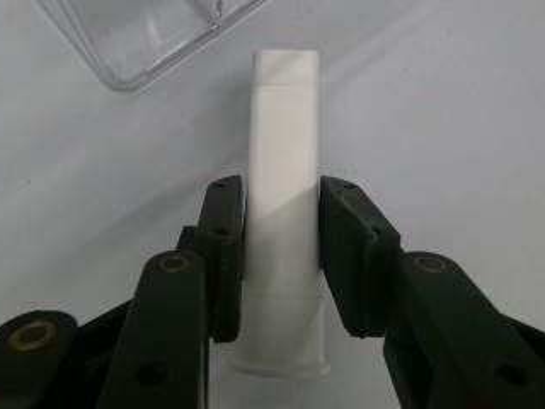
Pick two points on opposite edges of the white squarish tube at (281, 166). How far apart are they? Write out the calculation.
Real size ≈ 8.6 cm
Edges: (281, 50), (281, 377)
Size in pixels = 377 − 50 = 327 px
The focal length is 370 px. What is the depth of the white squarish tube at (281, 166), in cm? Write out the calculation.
Distance = focal length × real size ÷ size in pixels = 370 × 8.6 ÷ 327 = 9.7 cm
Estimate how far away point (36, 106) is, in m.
0.116
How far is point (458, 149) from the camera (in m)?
0.129
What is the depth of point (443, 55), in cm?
13.3
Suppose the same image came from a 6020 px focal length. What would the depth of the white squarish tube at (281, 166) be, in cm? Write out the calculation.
Distance = focal length × real size ÷ size in pixels = 6020 × 8.6 ÷ 327 = 158.3 cm
